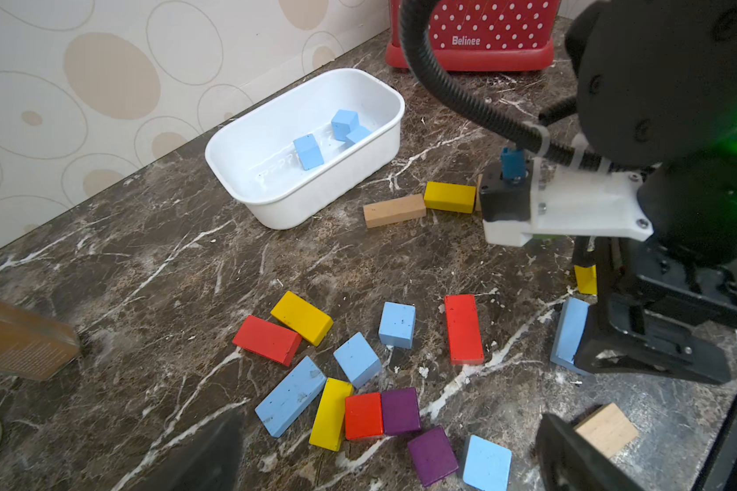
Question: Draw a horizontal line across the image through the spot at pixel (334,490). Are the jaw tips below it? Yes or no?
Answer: No.

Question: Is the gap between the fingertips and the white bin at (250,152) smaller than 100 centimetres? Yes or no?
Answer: Yes

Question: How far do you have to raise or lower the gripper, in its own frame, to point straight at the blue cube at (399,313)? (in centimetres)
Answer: Move 7.7 centimetres down.

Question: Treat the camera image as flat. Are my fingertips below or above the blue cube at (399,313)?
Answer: In the camera image, the fingertips are below the blue cube at (399,313).

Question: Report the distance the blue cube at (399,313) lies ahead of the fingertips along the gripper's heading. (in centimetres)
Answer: 16.1 centimetres in the pointing direction.

